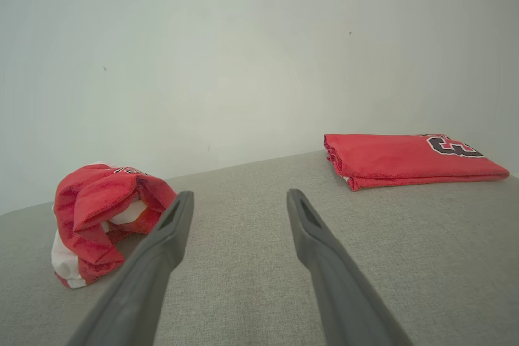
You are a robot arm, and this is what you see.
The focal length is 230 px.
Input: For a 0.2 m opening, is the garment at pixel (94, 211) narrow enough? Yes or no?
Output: Yes.
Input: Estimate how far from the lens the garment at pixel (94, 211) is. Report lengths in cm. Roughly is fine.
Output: 22
